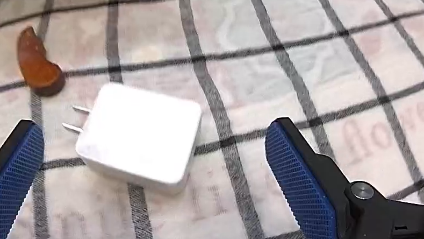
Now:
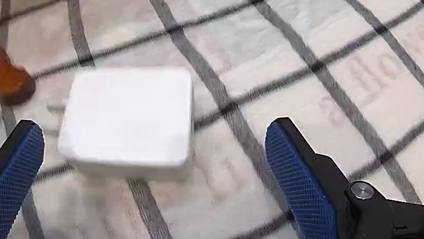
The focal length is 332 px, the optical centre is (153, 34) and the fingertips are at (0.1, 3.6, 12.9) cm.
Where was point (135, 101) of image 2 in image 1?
[149, 120]
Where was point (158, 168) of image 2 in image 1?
[154, 181]
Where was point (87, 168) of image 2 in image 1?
[95, 166]
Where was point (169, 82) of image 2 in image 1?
[180, 108]
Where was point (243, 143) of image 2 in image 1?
[232, 176]
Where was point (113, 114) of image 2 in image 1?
[128, 127]
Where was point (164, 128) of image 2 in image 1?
[168, 150]
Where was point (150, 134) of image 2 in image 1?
[155, 152]
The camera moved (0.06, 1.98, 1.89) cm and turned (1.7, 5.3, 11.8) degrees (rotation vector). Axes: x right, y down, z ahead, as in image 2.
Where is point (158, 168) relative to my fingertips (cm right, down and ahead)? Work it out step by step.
In image 1: (154, 181)
Lens distortion: too large to triangulate
Estimated depth ≈ 11.7 cm
Right of the camera ≈ 0.2 cm
Down from the camera ≈ 5.0 cm
From the fingertips = (right, down, depth) - fingertips = (0.2, 5.0, 11.7) - (0.1, 3.6, 12.9) = (0.1, 1.4, -1.2) cm
Would closing now pinch that exact spot? yes
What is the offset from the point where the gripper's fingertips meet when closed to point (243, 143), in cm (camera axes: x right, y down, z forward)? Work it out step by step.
In image 1: (232, 176)
Lens distortion: too large to triangulate
Estimated depth ≈ 13.7 cm
Right of the camera ≈ 4.0 cm
Down from the camera ≈ 4.8 cm
From the fingertips = (right, down, depth) - fingertips = (4.0, 4.8, 13.7) - (0.1, 3.6, 12.9) = (3.9, 1.2, 0.8) cm
Would closing now pinch that exact spot? maybe
